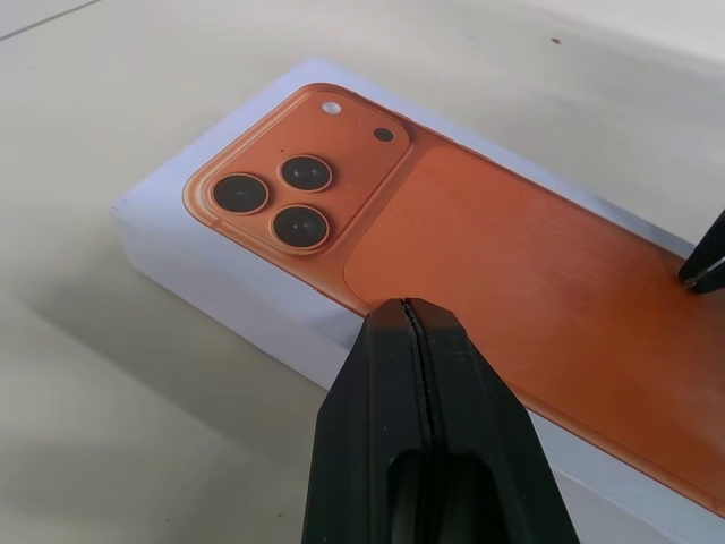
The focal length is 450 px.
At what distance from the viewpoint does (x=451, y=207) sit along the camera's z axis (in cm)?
12.3

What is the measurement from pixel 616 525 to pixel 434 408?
57 mm

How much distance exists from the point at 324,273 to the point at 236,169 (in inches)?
1.50

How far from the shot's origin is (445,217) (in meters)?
0.12

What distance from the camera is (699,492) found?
0.09 metres

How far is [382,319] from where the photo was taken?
0.08m

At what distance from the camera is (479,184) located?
0.13 metres

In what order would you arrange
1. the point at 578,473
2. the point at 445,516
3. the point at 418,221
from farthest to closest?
the point at 418,221 → the point at 578,473 → the point at 445,516

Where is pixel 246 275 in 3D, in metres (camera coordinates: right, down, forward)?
(-0.026, 0.000, 0.102)

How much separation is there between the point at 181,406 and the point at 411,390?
8.0 centimetres

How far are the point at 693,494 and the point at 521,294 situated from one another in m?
0.05

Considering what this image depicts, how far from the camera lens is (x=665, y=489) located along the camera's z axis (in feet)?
0.29

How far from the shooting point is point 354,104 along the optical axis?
0.14m

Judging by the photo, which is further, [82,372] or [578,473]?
[82,372]

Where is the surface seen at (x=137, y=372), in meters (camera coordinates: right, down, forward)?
(-0.062, 0.027, 0.123)

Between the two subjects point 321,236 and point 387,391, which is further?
point 321,236

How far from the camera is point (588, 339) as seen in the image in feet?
0.36

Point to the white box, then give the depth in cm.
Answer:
[204,260], 10.1 cm
